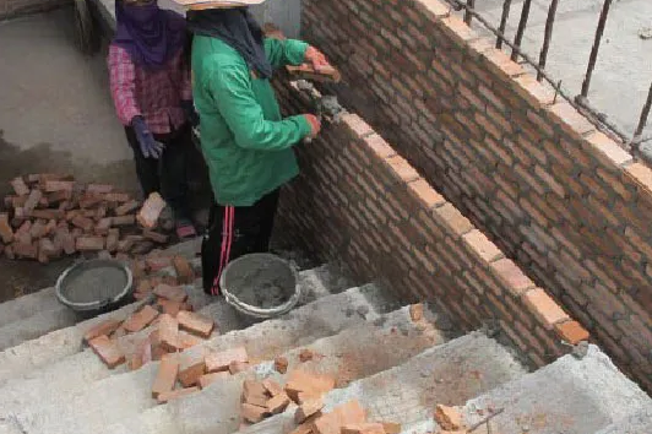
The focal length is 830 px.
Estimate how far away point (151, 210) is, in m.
5.422
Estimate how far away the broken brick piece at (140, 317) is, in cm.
498.2
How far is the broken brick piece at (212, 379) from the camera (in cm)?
416.0
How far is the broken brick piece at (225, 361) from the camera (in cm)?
423.4
